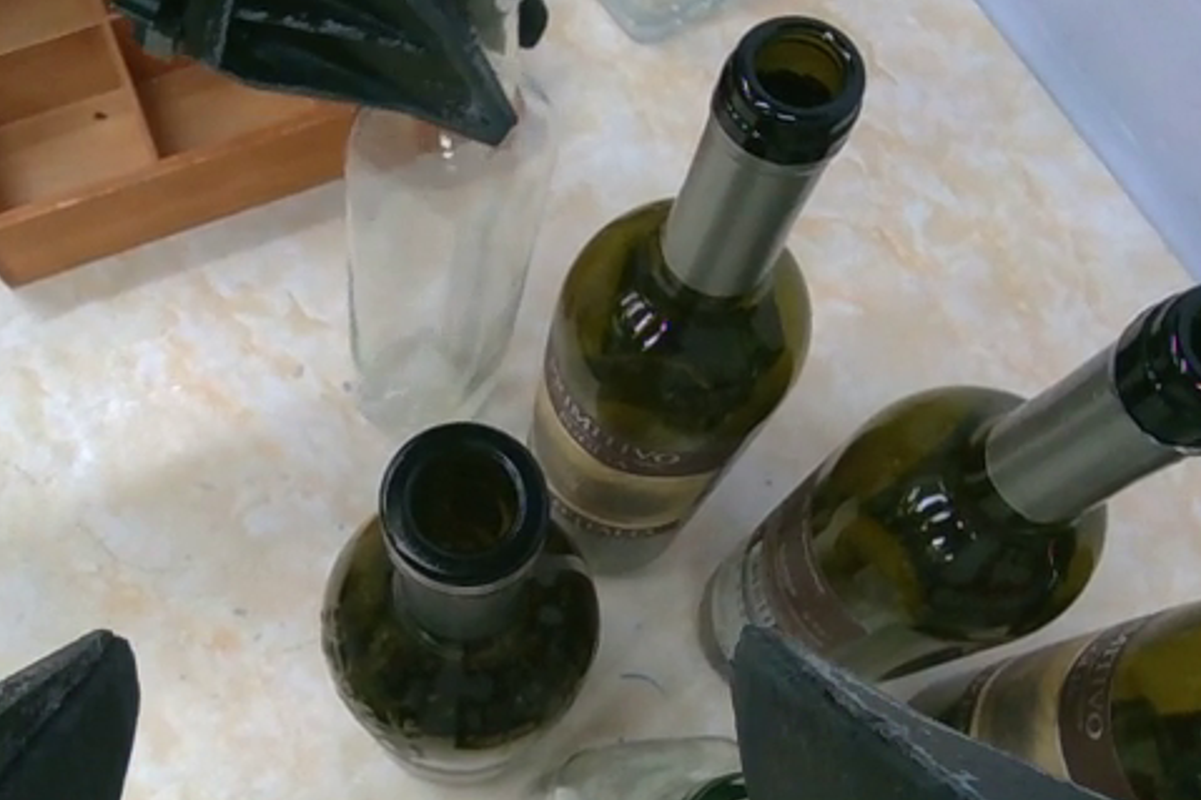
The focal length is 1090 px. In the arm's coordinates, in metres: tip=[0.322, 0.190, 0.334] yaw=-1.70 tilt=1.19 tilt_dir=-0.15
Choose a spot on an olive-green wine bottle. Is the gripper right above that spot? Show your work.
Olive-green wine bottle: at (678, 327)
Where the gripper would land: (419, 748)
Error right in the image: about 0.067 m
Error up in the image: about 0.106 m
Image right, in the arm's axes = (cos(yaw), sin(yaw)) = (cos(-1.70), sin(-1.70)) = (-0.129, -0.992)
Image up, in the arm's axes = (-sin(yaw), cos(yaw)) = (0.992, -0.129)
Move = error right * image right + error up * image up = 0.067 * (-0.129, -0.992) + 0.106 * (0.992, -0.129) = (0.097, -0.080) m
Goal = tip + move = (0.322, 0.190) + (0.097, -0.080) = (0.419, 0.110) m
Distance to move = sqrt(0.097^2 + (-0.080)^2) = 0.126 m
Lined up (within 0.02 m)? 0.126 >= 0.02, so no
